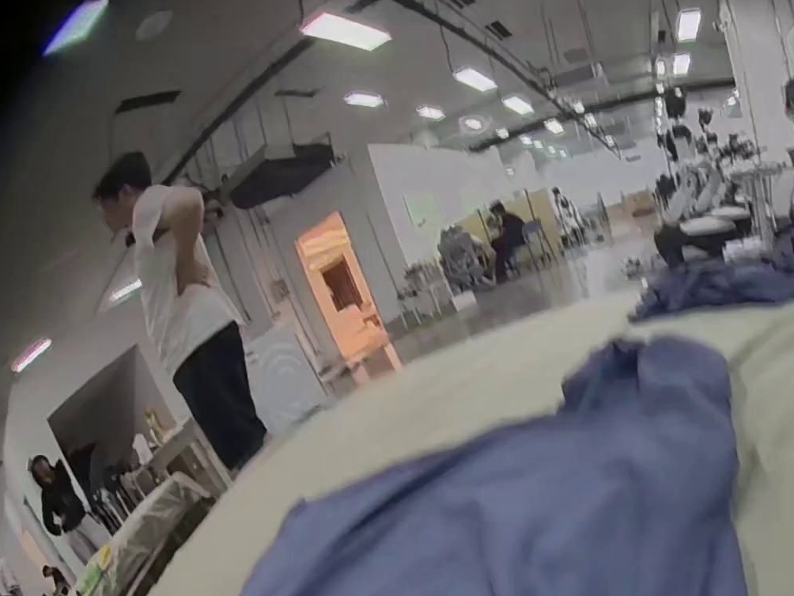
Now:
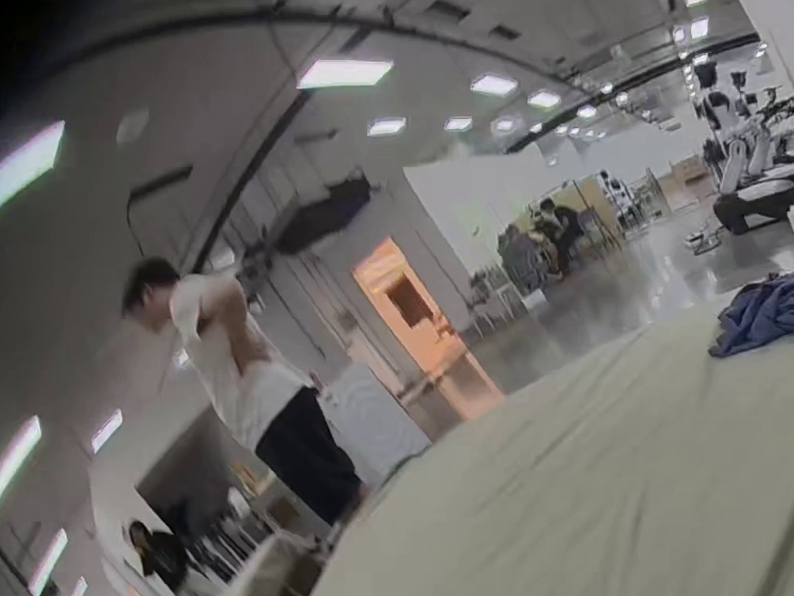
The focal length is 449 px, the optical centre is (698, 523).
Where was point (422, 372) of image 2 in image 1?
[341, 356]
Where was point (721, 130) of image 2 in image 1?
[677, 162]
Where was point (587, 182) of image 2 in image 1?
[539, 195]
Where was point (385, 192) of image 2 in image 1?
[346, 165]
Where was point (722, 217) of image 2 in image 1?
[660, 246]
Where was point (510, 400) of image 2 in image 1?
[428, 361]
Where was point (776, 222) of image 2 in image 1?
[711, 259]
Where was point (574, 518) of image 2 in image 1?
[473, 430]
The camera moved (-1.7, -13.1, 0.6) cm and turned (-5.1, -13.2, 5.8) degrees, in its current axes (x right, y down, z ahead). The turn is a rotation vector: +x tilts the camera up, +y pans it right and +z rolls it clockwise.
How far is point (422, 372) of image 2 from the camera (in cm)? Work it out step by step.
Match in image 1: (341, 356)
Lens distortion: too large to triangulate
Depth ≈ 632.9 cm
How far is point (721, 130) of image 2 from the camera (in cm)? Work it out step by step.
Match in image 1: (677, 162)
Lens distortion: too large to triangulate
Depth ≈ 269.8 cm
